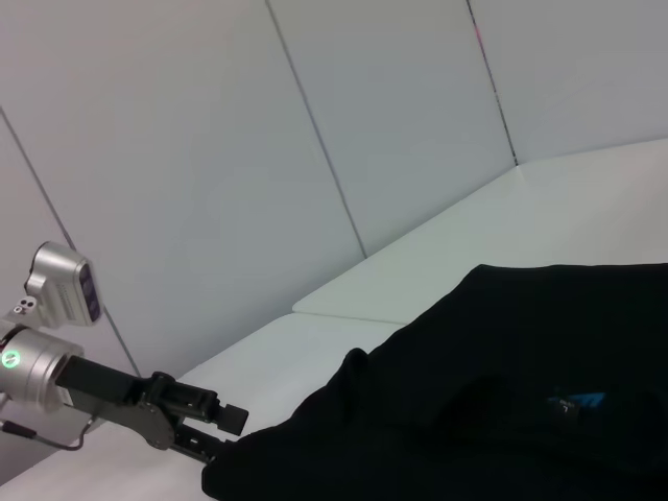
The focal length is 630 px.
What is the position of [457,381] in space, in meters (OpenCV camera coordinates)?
(0.101, 0.112, 0.546)

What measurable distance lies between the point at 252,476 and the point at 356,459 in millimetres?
90

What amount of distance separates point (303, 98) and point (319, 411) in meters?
0.569

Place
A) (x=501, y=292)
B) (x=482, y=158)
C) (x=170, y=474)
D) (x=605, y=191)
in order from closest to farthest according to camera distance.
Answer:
(x=170, y=474), (x=501, y=292), (x=605, y=191), (x=482, y=158)

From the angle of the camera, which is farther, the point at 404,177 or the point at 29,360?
the point at 404,177

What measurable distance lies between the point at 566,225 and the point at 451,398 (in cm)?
39.1

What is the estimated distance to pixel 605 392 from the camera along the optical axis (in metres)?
0.455

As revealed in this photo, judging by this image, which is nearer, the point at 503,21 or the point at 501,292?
the point at 501,292

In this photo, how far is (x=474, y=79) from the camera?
46.31 inches

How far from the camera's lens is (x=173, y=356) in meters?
0.900

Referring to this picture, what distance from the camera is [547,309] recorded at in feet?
2.007

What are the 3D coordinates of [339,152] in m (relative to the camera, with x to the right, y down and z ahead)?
(-0.001, -0.162, 1.031)

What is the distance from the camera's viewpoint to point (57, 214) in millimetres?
823

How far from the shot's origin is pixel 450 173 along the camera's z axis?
1.154 meters

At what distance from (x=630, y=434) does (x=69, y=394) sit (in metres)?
0.428

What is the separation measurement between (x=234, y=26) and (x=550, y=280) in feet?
1.923

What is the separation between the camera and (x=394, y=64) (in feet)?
3.552

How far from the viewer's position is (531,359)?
537mm

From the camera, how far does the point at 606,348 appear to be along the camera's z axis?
51.1cm

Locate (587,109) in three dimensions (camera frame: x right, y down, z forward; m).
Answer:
(0.420, -0.244, 1.086)

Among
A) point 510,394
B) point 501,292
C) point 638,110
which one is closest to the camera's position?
point 510,394

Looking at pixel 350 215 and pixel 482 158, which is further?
pixel 482 158

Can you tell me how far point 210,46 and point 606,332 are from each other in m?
0.671
